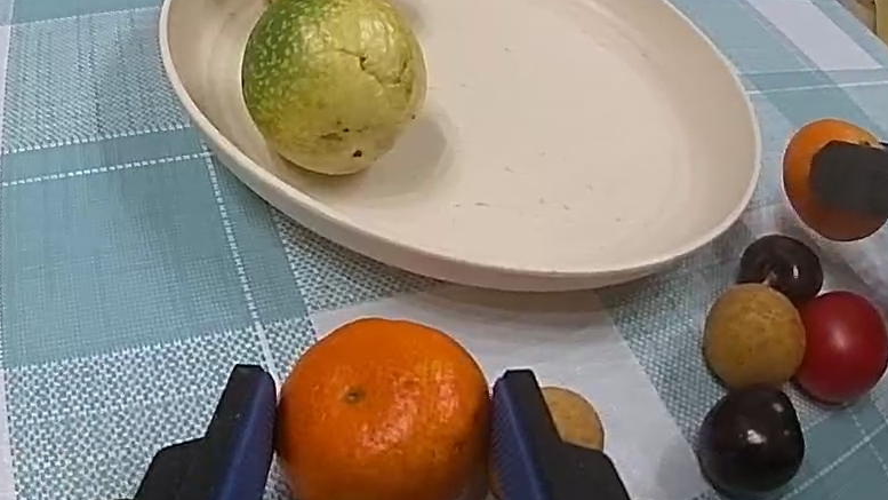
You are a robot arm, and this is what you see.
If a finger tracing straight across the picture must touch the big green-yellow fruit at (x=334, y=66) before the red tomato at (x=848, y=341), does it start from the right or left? Left.
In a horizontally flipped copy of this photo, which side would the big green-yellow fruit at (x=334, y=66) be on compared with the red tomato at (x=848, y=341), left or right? Right.
